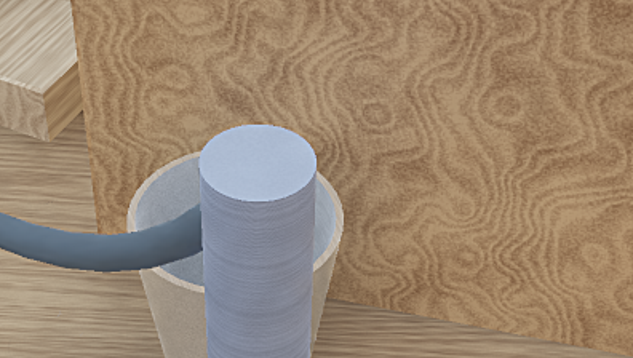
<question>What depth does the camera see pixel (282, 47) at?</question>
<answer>52.5 cm</answer>
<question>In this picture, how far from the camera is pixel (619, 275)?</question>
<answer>56.1 cm</answer>
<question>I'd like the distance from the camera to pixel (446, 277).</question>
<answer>58.7 cm</answer>
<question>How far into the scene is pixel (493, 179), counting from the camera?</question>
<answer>54.4 cm</answer>
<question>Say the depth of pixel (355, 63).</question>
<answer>52.2 cm</answer>
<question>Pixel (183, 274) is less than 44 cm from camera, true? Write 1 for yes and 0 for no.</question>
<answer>0</answer>
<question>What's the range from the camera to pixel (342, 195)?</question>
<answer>57.0 cm</answer>
